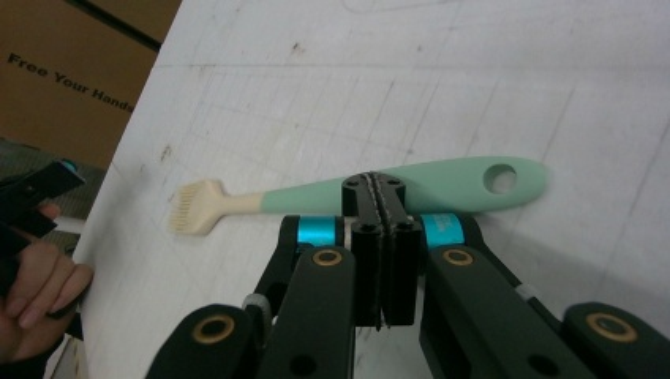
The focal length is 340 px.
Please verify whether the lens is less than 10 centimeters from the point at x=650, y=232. Yep.
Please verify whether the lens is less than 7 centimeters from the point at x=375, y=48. Nope.
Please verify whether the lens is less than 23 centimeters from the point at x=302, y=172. Yep.
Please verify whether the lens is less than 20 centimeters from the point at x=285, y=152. Yep.
